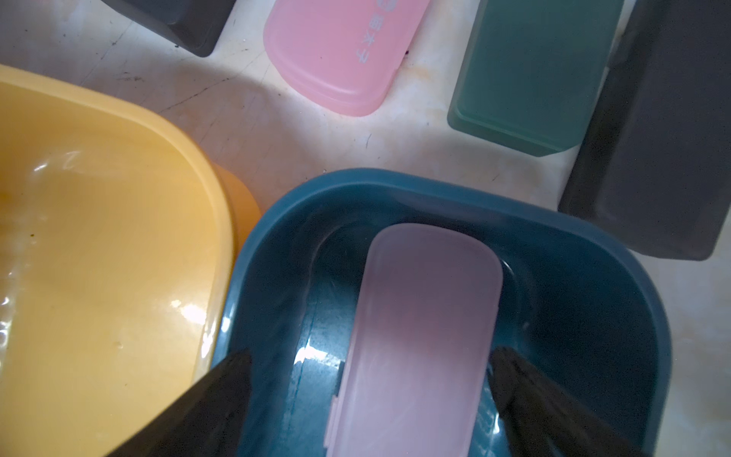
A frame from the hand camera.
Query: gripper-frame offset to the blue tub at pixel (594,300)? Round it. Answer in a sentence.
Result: Seen from the gripper's frame, the fingertips reach the blue tub at pixel (594,300) by moving 0.10 metres right, 0.01 metres up and 0.03 metres forward.
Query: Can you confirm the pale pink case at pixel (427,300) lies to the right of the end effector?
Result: yes
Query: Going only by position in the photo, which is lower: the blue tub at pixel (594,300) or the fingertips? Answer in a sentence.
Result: In the photo, the fingertips appear lower than the blue tub at pixel (594,300).
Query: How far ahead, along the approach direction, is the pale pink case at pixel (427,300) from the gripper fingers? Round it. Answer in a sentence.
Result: Projected onto the approach axis, the distance from the fingertips to the pale pink case at pixel (427,300) comes to 0.04 metres.
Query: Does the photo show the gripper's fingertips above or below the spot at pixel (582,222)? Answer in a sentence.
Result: In the photo, the gripper's fingertips are below the spot at pixel (582,222).
